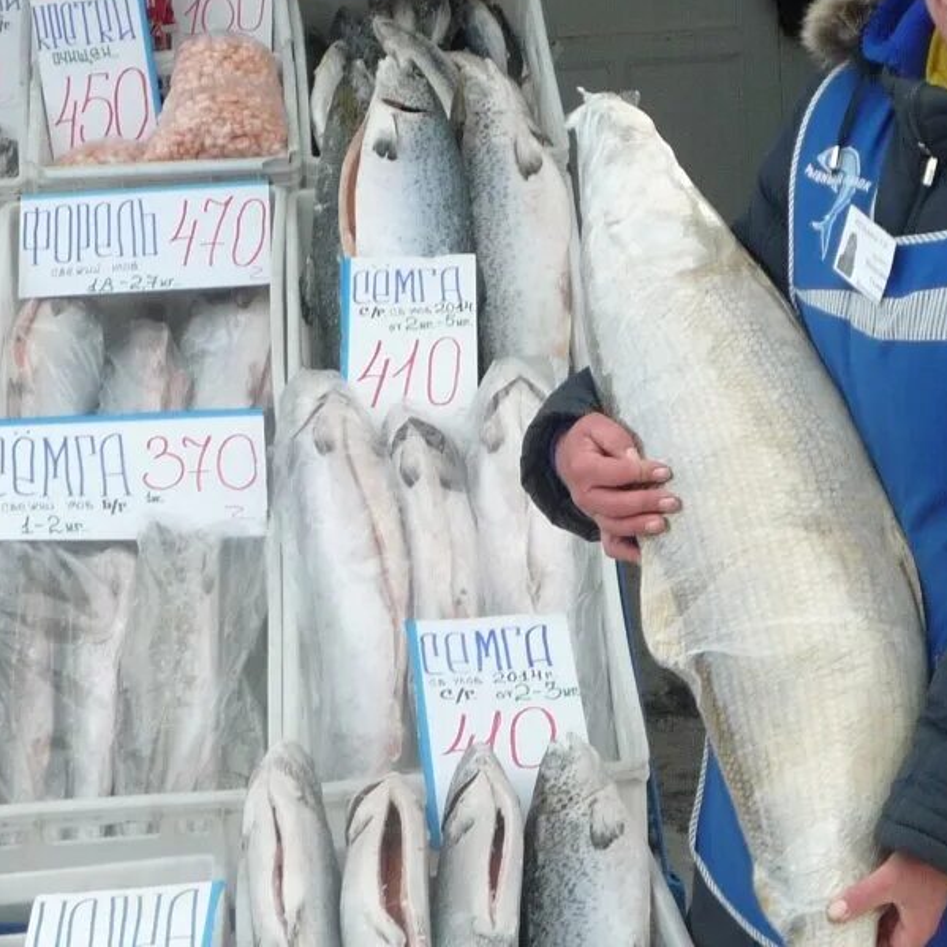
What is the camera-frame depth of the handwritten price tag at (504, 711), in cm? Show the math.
Edges: (436, 620), (436, 839)
Real size across the line of sight ≈ 27.5 cm
Size in pixels = 839 - 620 = 219 px
Focal length ≈ 1970 px
Depth = focal length * real size / size in pixels = 1970 * 27.5 / 219 = 247.4 cm
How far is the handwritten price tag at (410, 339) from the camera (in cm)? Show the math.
Edges: (444, 255), (444, 423)
Real size across the line of sight ≈ 26.5 cm
Size in pixels = 423 - 255 = 168 px
Depth = focal length * real size / size in pixels = 1970 * 26.5 / 168 = 310.7 cm
